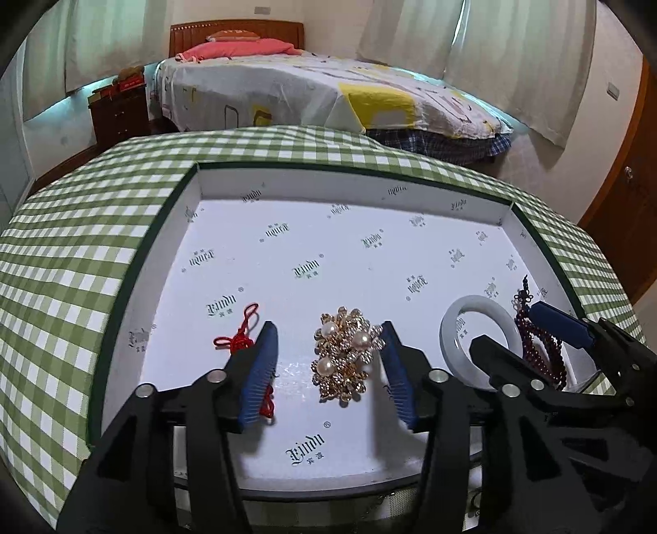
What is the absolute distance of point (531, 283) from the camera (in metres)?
0.19

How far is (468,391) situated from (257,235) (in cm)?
16.2

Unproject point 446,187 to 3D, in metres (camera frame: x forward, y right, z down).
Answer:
(0.217, 0.112, -0.075)

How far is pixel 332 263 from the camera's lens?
172 mm

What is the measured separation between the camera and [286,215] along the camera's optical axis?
19.8 centimetres

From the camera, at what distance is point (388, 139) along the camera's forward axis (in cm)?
47.8

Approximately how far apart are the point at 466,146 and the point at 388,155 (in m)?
0.77

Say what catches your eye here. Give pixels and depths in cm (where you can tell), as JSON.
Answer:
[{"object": "red knot charm", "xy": [236, 341], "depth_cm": 12.3}, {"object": "bed", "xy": [328, 95], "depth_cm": 36.2}, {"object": "white-lined box", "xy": [122, 296], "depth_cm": 9.4}, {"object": "wooden door", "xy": [628, 197]}, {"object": "nightstand", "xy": [119, 115]}]

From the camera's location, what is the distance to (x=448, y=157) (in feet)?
2.47

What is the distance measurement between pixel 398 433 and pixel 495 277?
0.526 ft

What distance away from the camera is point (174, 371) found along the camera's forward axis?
0.11 meters

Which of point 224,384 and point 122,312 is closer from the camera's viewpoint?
point 224,384

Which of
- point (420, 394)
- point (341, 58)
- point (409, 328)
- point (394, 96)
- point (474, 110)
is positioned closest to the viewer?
point (420, 394)

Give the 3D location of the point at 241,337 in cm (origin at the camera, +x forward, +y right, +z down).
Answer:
(12.5, -4.7, 3.9)

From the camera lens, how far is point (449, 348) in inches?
5.28

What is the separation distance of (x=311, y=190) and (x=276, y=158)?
92 mm

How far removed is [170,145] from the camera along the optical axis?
0.27 meters

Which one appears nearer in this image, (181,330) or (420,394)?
(420,394)
